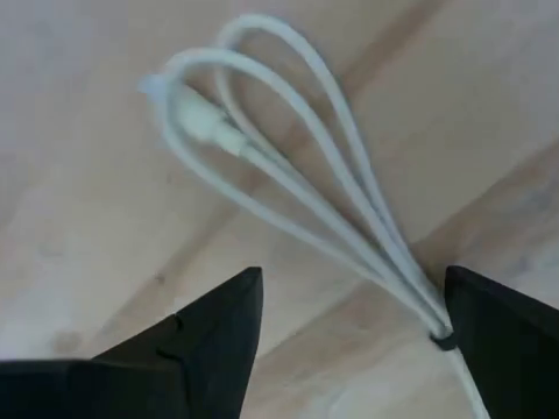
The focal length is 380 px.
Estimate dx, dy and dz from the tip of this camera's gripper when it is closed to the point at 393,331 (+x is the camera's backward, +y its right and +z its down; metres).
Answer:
(-0.013, 0.016, 0.020)

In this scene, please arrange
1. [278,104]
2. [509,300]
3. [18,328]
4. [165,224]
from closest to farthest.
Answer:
[509,300]
[278,104]
[165,224]
[18,328]

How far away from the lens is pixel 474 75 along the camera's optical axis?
0.278 ft

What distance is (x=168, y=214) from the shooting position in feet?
0.396

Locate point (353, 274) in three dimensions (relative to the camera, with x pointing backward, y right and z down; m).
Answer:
(-0.115, 0.023, 0.020)

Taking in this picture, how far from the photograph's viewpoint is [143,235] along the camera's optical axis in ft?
0.414

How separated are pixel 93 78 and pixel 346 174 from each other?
7.3 cm

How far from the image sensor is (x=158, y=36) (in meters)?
0.099

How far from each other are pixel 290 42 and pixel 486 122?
0.052 metres

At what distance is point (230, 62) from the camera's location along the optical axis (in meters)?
0.096

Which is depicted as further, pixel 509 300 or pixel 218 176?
pixel 218 176

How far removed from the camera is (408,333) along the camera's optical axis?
0.120 metres

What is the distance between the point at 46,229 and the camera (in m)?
0.134

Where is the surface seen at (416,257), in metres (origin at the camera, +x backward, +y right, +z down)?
(-0.108, 0.041, 0.014)

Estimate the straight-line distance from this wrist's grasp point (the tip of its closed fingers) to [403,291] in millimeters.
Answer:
19

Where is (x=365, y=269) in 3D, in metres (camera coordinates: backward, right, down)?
(-0.113, 0.026, 0.018)

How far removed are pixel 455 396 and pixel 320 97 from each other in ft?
0.369

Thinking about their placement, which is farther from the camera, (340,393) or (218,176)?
(340,393)

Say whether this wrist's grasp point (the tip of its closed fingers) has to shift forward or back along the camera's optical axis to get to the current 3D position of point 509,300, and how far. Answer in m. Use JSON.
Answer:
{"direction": "back", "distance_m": 0.031}

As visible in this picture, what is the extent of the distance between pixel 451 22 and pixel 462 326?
0.241ft

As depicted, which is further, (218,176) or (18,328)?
(18,328)

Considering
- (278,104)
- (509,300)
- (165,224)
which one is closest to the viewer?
(509,300)

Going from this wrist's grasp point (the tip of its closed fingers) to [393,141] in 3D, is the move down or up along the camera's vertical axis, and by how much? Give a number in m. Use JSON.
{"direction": "up", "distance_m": 0.038}

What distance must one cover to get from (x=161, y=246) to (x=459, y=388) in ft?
0.370

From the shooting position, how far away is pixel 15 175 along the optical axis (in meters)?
0.127

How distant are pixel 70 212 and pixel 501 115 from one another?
0.428ft

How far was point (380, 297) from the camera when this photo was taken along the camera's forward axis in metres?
0.116
